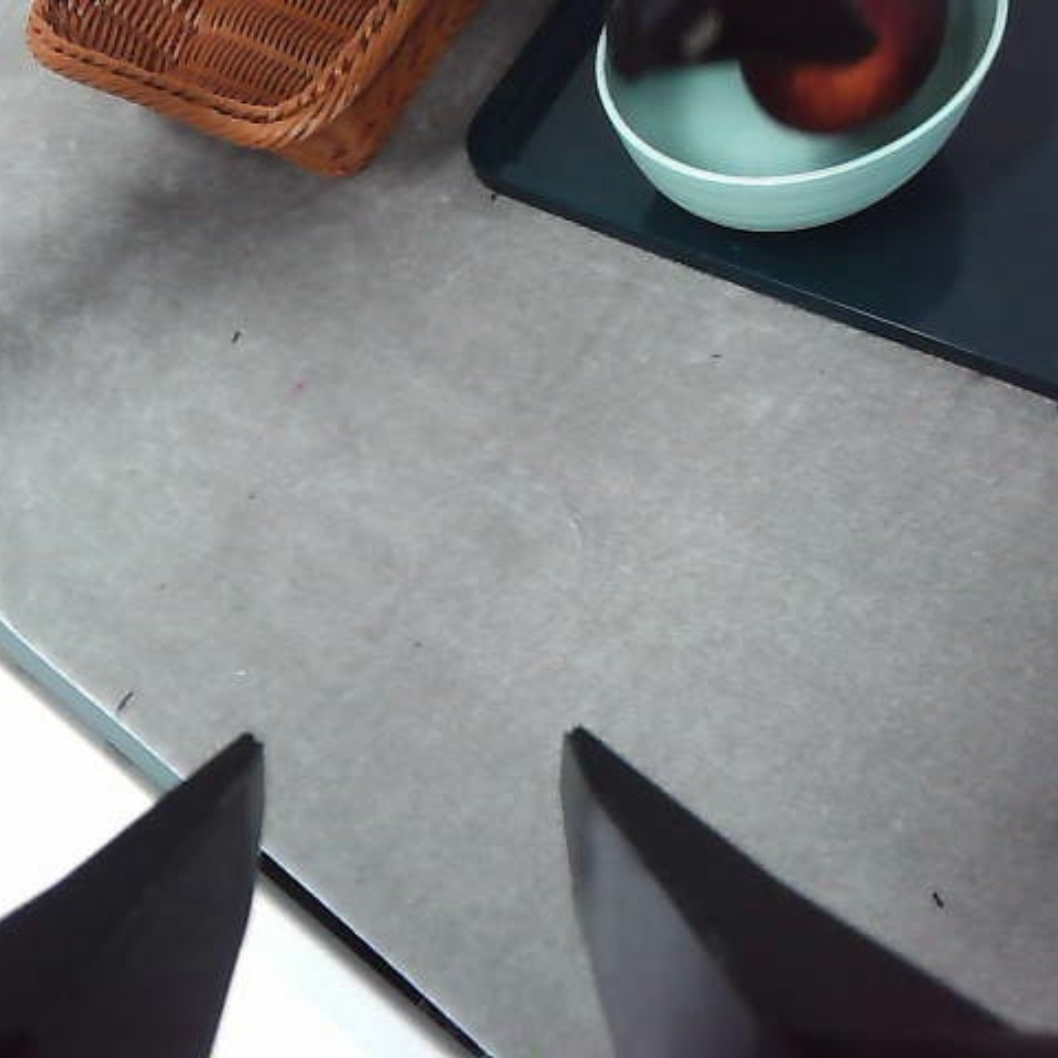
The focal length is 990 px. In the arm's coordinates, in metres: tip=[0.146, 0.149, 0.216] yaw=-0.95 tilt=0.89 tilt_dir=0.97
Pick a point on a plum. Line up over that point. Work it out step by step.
Plum: at (851, 76)
Going straight down, the gripper lands at: (669, 906)
Offset right in the image ~ 0.090 m
Offset up in the image ~ 0.233 m
Image right, in the arm's axes = (cos(yaw), sin(yaw)) = (cos(-0.95), sin(-0.95)) = (0.582, -0.813)
Image up, in the arm's axes = (-sin(yaw), cos(yaw)) = (0.813, 0.582)
Move = offset right * image right + offset up * image up = 0.090 * (0.582, -0.813) + 0.233 * (0.813, 0.582) = (0.242, 0.062) m
Target = tip + move = (0.146, 0.149) + (0.242, 0.062) = (0.388, 0.211) m
Distance to move = sqrt(0.242**2 + 0.062**2) = 0.250 m
Already lined up (within 0.02 m)? 0.250 >= 0.02, so no
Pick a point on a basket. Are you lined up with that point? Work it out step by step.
Basket: at (247, 67)
Going straight down, the gripper lands at: (669, 906)
Offset right in the image ~ -0.148 m
Offset up in the image ~ 0.368 m
Image right, in the arm's axes = (cos(yaw), sin(yaw)) = (cos(-0.95), sin(-0.95)) = (0.582, -0.813)
Image up, in the arm's axes = (-sin(yaw), cos(yaw)) = (0.813, 0.582)
Move = offset right * image right + offset up * image up = -0.148 * (0.582, -0.813) + 0.368 * (0.813, 0.582) = (0.213, 0.334) m
Target = tip + move = (0.146, 0.149) + (0.213, 0.334) = (0.359, 0.483) m
Distance to move = sqrt(0.213**2 + 0.334**2) = 0.396 m
Lined up (within 0.02 m)? 0.396 >= 0.02, so no
